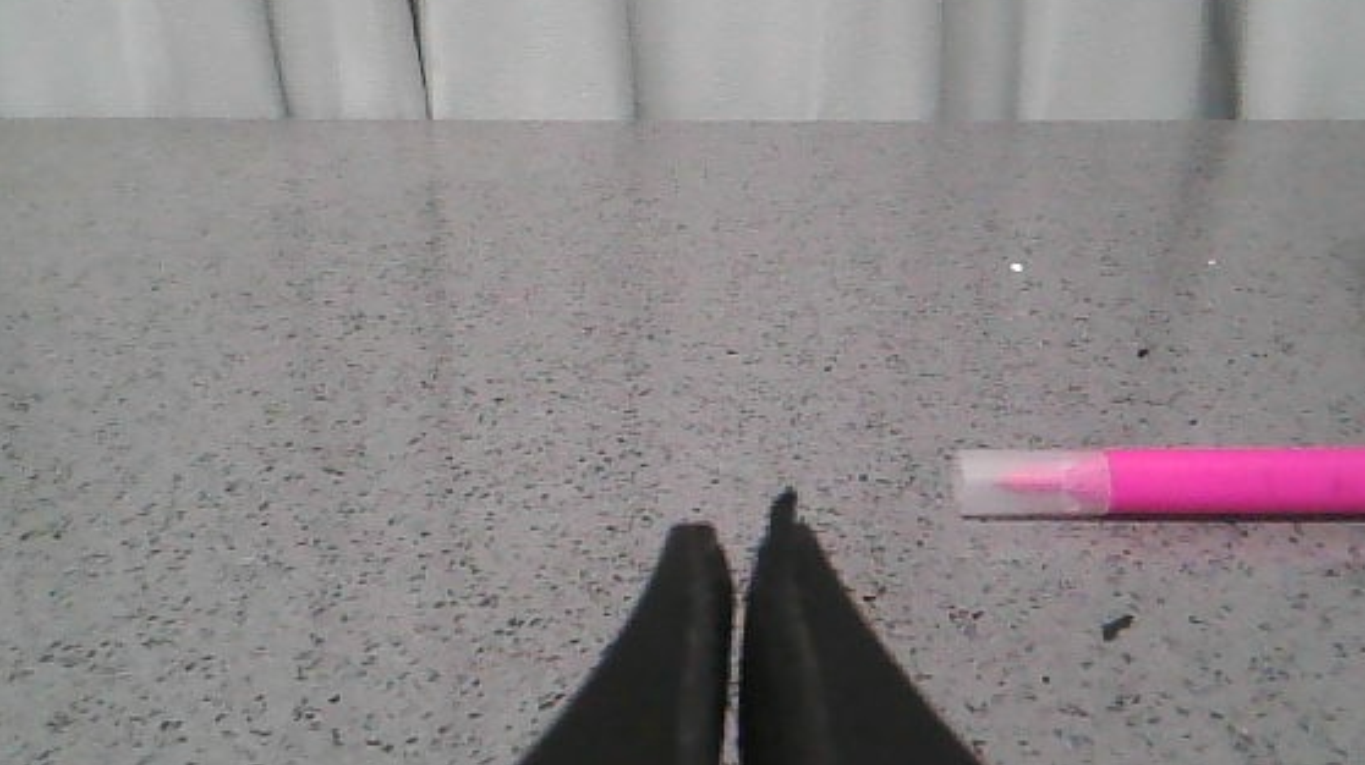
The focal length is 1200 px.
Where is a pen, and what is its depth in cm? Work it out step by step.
Pixel: (1295, 480)
Endpoints: (1236, 448), (1236, 516)
Size in the image = 516 - 448 = 68 px
Physical size ≈ 1.6 cm
Distance from the camera = focal length * physical size / size in the image = 1200 * 1.6 / 68 = 28.2 cm
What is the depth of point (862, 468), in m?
0.31
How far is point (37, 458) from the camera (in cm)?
31.6
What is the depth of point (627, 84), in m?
0.62
